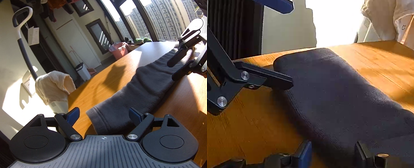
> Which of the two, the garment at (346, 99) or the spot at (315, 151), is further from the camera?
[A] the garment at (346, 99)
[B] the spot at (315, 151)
A
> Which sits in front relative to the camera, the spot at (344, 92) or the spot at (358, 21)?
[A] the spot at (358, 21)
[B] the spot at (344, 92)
B
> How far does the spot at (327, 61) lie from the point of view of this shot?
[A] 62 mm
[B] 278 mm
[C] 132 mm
B
